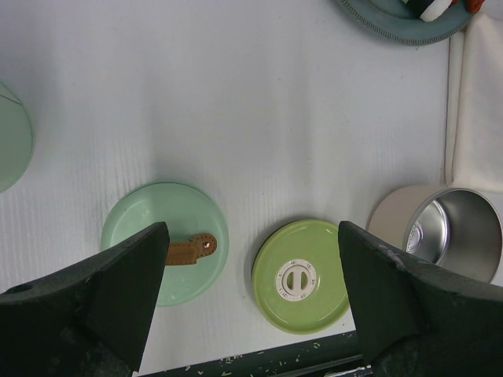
Input: how much left or right till im lined up with the brown handle
No need to be exact. Tell me briefly.
Output: Probably 56 mm left.
Input: Looking at the image, is the lime-green round lid at pixel x=299, y=287 situated on the gripper's left or right? Tell me briefly.
Output: Should be right.
Input: Question for the scene: gripper goes 10 mm ahead in its facing direction — is the brown handle still beyond it?
Output: yes
